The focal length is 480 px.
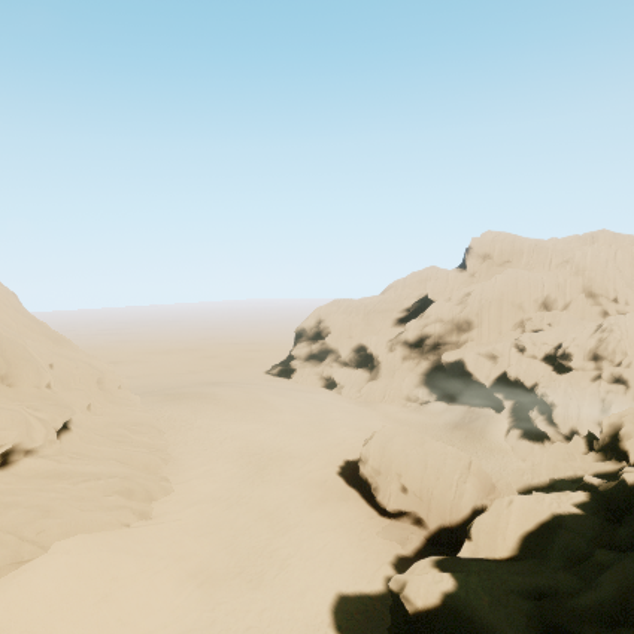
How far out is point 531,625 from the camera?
8757mm

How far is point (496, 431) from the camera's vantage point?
51385 millimetres

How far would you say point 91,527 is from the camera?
71.1ft

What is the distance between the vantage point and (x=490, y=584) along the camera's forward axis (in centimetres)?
966

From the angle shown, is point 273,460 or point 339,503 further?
point 273,460

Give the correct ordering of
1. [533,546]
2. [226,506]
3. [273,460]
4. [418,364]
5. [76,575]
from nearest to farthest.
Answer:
[533,546], [76,575], [226,506], [273,460], [418,364]

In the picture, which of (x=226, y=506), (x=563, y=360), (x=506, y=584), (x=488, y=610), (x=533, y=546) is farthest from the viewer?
(x=563, y=360)

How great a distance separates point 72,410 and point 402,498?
850 inches

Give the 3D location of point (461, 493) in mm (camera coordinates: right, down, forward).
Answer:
(9438, 11771, 31923)

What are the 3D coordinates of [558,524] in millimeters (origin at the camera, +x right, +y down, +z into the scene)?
(5513, 4821, 11249)

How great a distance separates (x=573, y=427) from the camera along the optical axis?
45484 millimetres

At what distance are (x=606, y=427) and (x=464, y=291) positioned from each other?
168 ft

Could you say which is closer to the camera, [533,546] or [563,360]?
[533,546]

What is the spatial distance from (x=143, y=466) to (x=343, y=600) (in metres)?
14.6

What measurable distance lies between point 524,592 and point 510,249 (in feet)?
264

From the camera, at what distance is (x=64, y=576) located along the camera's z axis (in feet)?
62.3

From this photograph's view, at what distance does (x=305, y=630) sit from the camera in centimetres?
2187

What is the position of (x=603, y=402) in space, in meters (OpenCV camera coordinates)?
(26.41, 8.11, 46.20)

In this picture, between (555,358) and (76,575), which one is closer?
(76,575)

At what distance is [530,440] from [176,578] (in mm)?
37498

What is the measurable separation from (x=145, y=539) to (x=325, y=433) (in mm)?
23498

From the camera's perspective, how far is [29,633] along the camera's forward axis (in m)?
16.6

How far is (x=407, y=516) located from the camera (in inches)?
1255
